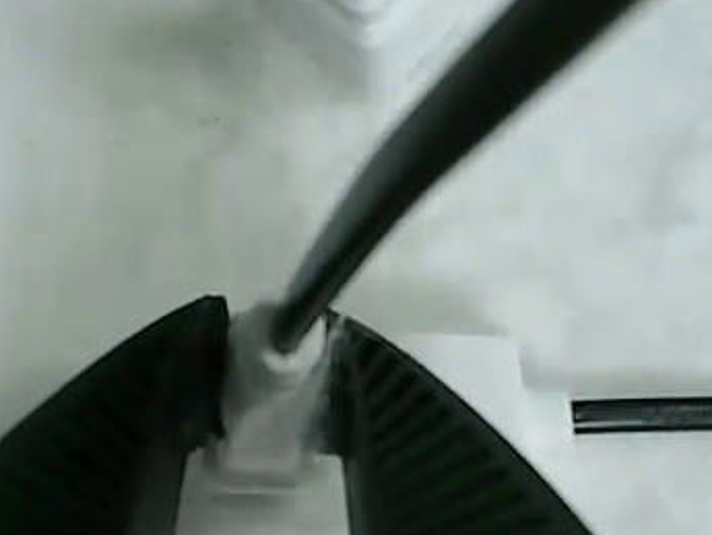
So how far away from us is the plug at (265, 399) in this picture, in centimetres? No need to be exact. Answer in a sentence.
The estimated depth of the plug at (265, 399) from the camera is 13 cm.

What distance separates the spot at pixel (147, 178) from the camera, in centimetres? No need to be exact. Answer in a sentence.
Seen from the camera, the spot at pixel (147, 178) lies at a depth of 17 cm.

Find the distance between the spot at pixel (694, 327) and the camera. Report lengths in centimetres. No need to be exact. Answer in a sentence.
From where the picture was taken, the spot at pixel (694, 327) is about 16 cm away.

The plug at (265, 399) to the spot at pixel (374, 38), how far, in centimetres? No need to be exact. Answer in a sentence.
Taking depth into account, the plug at (265, 399) and the spot at pixel (374, 38) are 8 cm apart.

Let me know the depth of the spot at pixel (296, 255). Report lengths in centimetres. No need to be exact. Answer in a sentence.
The camera is separated from the spot at pixel (296, 255) by 16 cm.

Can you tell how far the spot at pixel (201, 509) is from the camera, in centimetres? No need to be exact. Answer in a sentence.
The distance between the camera and the spot at pixel (201, 509) comes out to 15 cm.

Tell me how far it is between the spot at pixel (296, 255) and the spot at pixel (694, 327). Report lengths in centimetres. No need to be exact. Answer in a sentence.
The direct distance between the spot at pixel (296, 255) and the spot at pixel (694, 327) works out to 7 cm.

